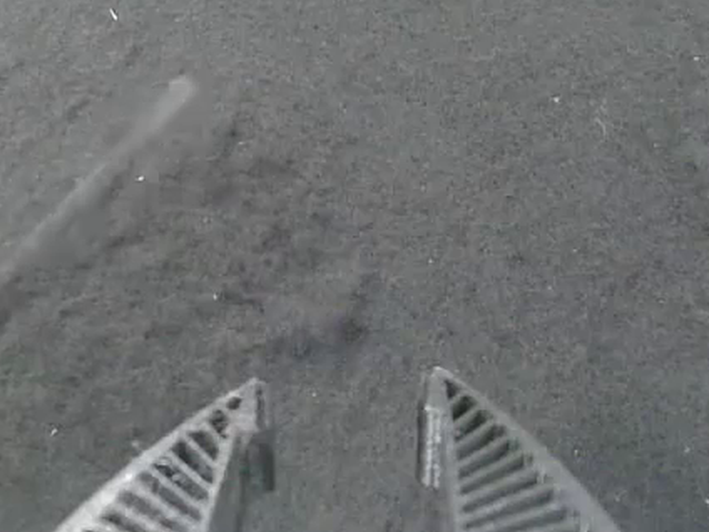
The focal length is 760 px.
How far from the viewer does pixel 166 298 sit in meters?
0.20

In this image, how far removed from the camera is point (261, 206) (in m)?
0.21

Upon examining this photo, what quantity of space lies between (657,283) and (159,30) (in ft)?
0.55

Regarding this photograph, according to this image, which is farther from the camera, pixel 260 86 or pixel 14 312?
pixel 260 86

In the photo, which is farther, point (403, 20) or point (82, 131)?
point (403, 20)

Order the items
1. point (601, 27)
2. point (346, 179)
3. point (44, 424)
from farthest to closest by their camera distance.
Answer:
point (601, 27)
point (346, 179)
point (44, 424)

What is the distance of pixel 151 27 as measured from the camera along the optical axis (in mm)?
246

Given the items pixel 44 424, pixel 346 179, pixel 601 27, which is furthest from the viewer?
pixel 601 27

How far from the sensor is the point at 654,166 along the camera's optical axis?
0.721 ft

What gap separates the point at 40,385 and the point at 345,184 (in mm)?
97

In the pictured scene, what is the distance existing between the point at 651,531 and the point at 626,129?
114 mm

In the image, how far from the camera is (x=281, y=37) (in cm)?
24.4

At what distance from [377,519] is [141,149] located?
0.411 feet

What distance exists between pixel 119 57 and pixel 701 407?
194 millimetres

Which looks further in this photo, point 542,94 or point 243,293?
point 542,94

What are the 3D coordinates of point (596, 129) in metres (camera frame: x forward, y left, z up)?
(0.226, -0.070, 0.040)

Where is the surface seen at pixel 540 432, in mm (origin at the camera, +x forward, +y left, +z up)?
(183, -45, -40)

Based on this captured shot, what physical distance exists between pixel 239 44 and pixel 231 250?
7.4cm

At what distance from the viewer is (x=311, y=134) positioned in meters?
0.23

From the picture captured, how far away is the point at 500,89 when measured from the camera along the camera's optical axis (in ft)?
0.77

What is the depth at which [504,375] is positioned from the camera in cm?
19.0

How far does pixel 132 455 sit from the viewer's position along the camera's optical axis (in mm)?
180

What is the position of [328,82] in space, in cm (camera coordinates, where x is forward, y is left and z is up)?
(23.5, 0.8, 5.6)
